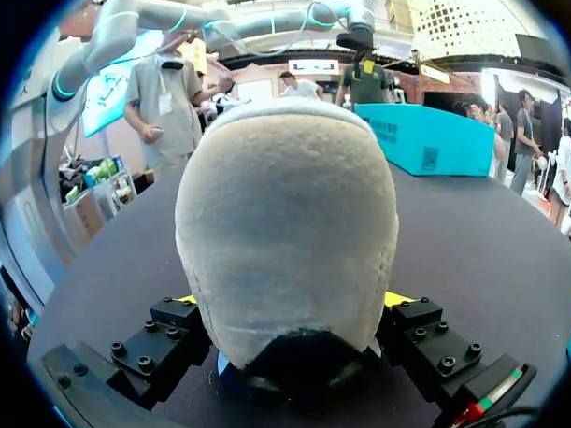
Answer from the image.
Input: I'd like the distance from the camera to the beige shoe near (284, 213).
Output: 47 mm
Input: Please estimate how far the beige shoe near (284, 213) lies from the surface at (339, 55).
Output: 6904 mm
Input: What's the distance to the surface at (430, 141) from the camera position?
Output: 282 mm
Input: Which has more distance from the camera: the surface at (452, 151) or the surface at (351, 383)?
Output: The surface at (452, 151)
